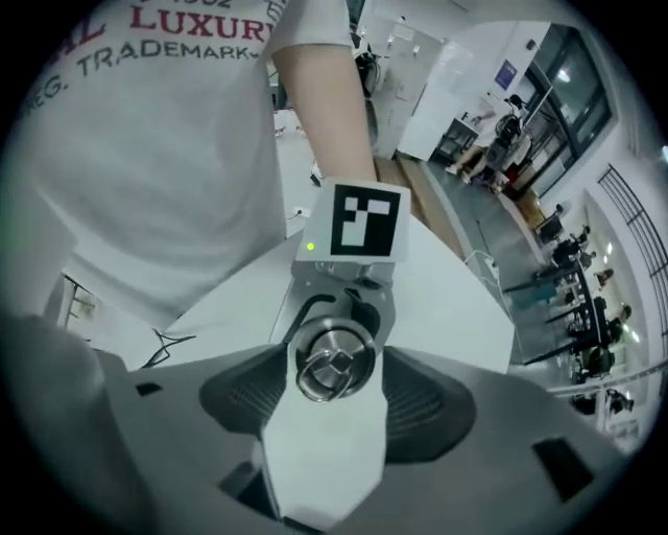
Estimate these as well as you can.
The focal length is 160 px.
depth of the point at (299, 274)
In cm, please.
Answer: 14.1
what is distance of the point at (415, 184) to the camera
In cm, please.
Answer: 163.0
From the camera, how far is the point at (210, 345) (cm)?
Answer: 18.4
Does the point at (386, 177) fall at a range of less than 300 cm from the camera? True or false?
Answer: true
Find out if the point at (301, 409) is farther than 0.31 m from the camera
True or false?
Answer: false
